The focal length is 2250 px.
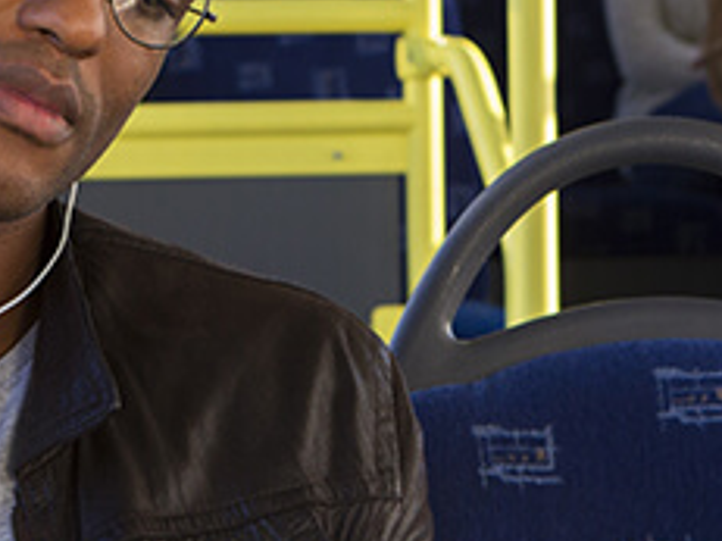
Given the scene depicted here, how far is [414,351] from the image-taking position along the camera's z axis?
155 cm

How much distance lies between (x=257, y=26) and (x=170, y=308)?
55.4 inches

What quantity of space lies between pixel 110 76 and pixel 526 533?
0.42 meters

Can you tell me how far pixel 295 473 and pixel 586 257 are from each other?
3.36 meters

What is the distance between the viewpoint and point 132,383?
1.37 m

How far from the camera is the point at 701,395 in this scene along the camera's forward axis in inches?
58.9

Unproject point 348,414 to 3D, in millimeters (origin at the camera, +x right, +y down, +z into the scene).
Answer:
(-8, 89, 1390)

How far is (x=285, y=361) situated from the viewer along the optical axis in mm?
1406

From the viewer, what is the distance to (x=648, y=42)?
425cm

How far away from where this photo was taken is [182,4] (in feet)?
4.34

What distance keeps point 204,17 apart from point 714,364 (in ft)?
1.39

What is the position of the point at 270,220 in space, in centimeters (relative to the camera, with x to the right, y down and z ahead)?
(-12, -6, 290)

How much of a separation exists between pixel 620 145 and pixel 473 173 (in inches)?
95.9

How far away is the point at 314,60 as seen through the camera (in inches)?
144

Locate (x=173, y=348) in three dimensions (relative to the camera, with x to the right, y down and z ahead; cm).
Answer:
(-12, 5, 140)

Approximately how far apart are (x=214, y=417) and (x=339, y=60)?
232 centimetres

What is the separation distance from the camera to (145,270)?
1.46 meters

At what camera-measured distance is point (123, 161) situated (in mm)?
2834
